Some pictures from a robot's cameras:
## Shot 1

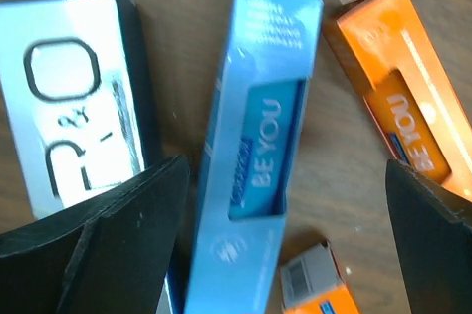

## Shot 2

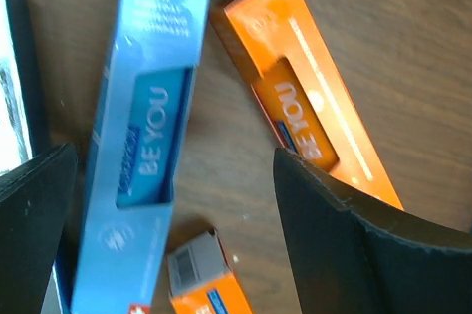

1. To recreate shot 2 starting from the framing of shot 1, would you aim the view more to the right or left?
right
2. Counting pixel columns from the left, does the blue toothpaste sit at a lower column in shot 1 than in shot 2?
no
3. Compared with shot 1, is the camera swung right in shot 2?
yes
